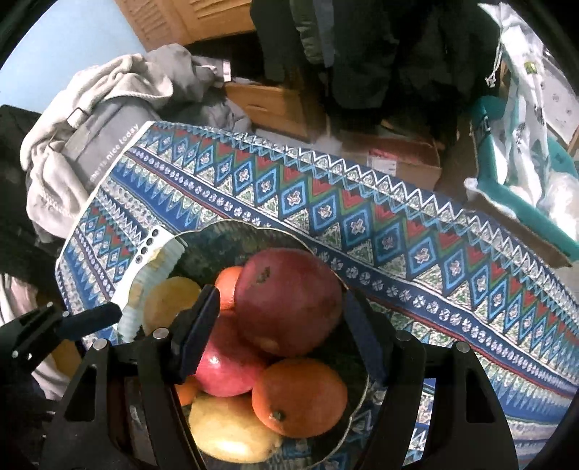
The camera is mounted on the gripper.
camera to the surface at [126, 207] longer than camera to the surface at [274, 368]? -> Yes
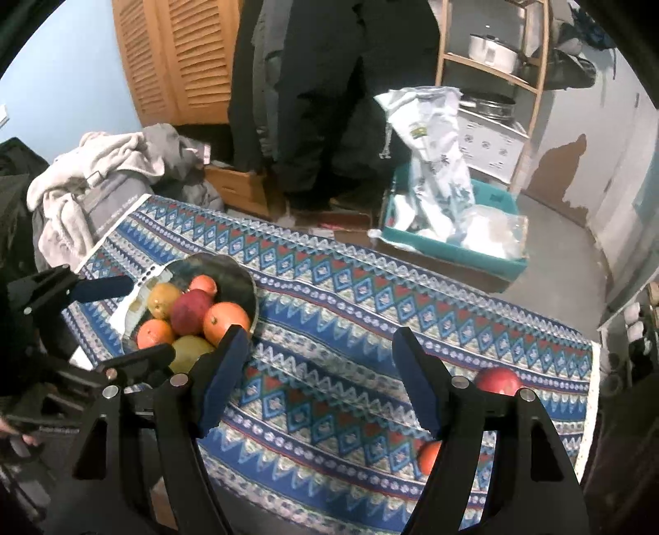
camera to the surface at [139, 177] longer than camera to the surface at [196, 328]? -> Yes
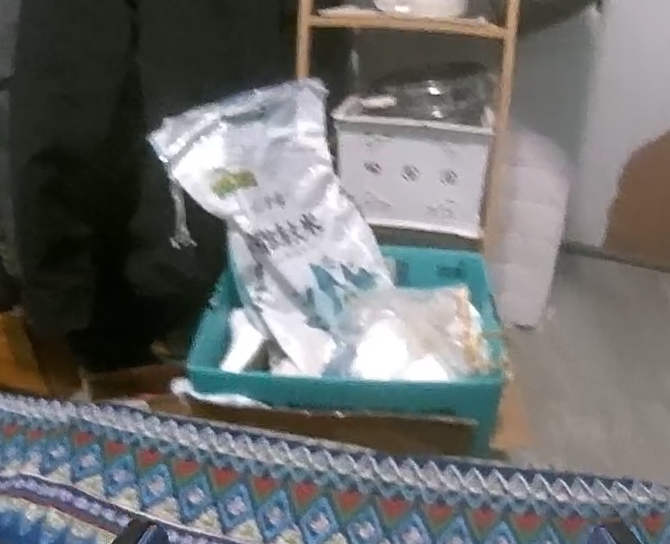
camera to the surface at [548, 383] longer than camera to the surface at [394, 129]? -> Yes
